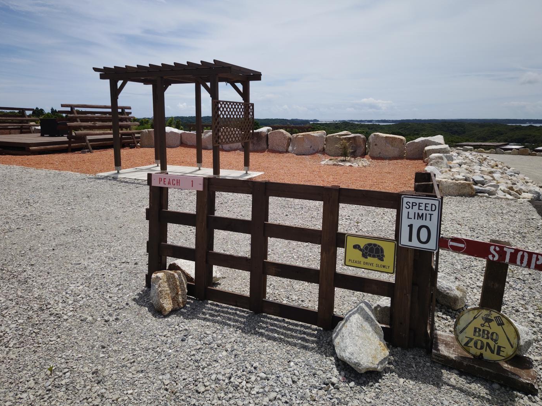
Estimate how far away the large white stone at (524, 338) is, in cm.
270.1
